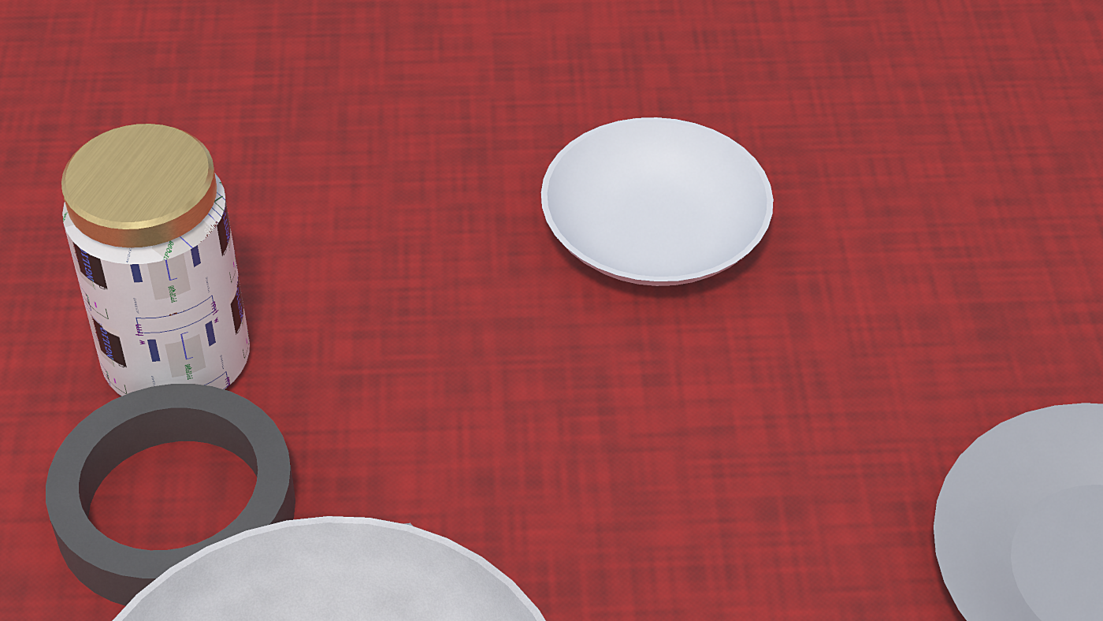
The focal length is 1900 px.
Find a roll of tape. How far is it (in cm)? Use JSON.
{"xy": [139, 433], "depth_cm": 84.4}
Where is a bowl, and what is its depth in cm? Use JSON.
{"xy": [656, 201], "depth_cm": 95.6}
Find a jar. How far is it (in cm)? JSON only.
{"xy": [155, 259], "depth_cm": 79.2}
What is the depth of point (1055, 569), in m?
0.81
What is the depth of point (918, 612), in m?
0.80
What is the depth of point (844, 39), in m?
1.05
